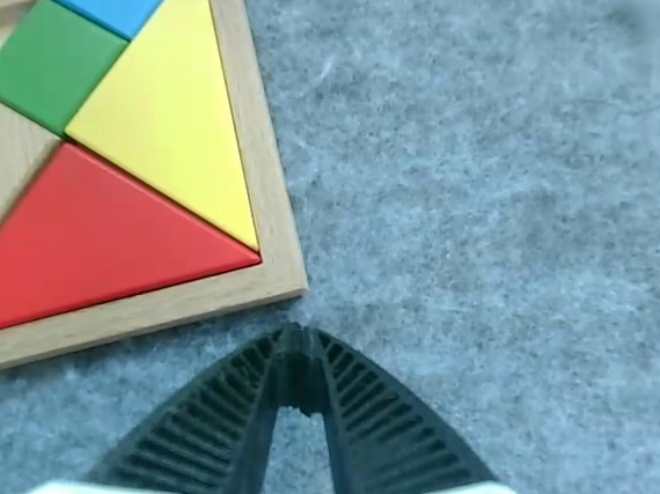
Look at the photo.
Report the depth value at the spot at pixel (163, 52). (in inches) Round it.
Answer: 6 in
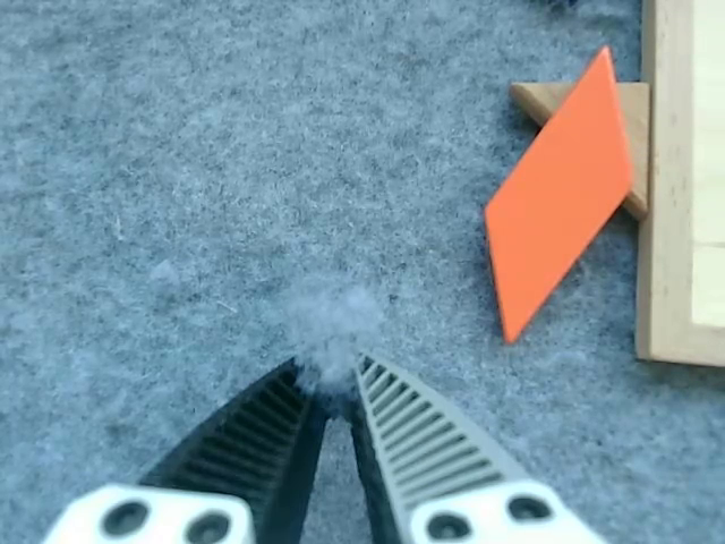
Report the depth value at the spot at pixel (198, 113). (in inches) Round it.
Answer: 6 in
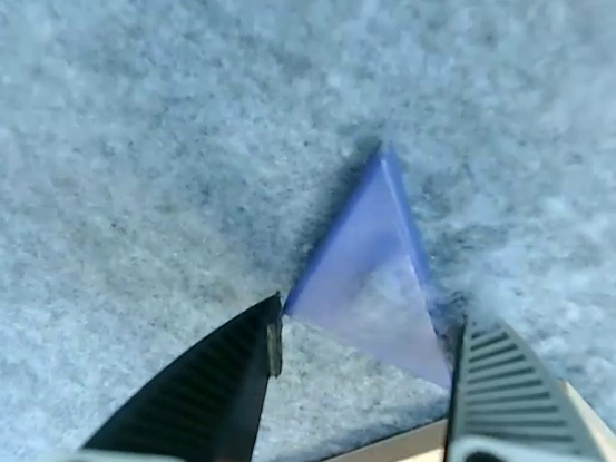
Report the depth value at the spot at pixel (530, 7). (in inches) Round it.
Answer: 3 in
